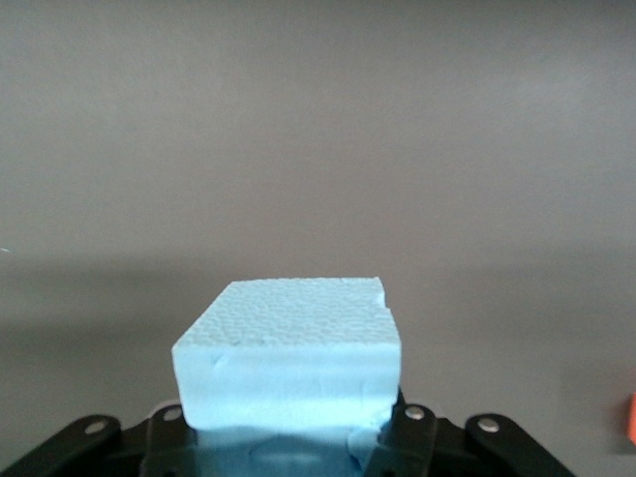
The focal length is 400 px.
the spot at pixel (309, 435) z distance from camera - 10.7cm
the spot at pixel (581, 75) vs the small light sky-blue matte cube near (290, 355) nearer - the small light sky-blue matte cube near (290, 355)
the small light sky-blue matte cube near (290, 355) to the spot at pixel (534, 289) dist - 42.6cm
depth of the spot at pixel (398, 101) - 41.4cm
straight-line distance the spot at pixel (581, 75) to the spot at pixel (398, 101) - 18.4cm
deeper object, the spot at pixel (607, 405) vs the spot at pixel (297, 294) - the spot at pixel (607, 405)
